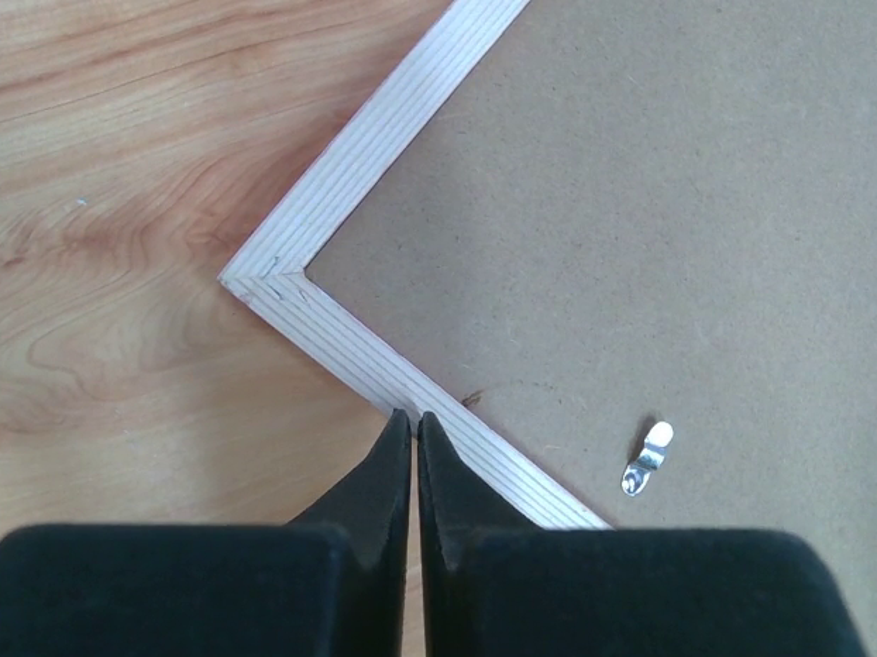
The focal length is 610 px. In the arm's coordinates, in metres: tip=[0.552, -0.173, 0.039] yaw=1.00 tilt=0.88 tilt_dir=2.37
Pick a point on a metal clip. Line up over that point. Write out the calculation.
Metal clip: at (659, 437)
Going straight down, the gripper lands at: (401, 411)
Error right in the picture ≈ 0.078 m
Error up in the picture ≈ -0.009 m
Picture right, in the arm's axes = (cos(yaw), sin(yaw)) = (cos(1.00), sin(1.00)) = (0.540, 0.841)
Picture up, in the arm's axes = (-sin(yaw), cos(yaw)) = (-0.841, 0.540)
Move = error right · picture right + error up · picture up = 0.078 · (0.540, 0.841) + (-0.009) · (-0.841, 0.540) = (0.050, 0.061) m
New position = tip + move = (0.552, -0.173) + (0.050, 0.061) = (0.602, -0.112) m
Distance to move = √(0.050² + 0.061²) = 0.079 m
Lined up before the move (within 0.02 m)? 0.079 ≥ 0.02, so no
